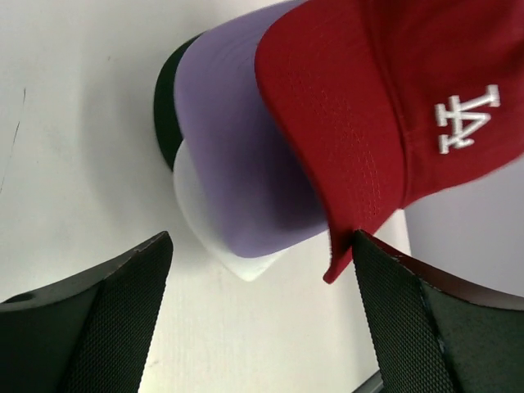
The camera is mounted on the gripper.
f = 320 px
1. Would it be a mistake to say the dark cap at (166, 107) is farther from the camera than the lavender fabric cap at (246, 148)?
no
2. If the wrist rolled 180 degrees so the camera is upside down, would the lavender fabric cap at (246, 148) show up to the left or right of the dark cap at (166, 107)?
left
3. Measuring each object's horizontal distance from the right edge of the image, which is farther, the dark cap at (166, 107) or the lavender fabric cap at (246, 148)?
the dark cap
